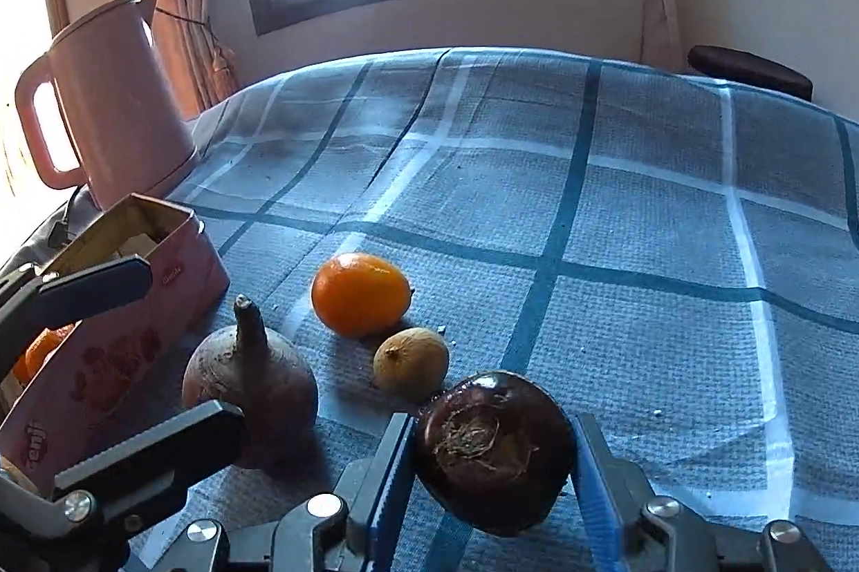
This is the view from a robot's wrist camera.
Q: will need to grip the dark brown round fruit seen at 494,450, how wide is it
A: about 4.2 cm
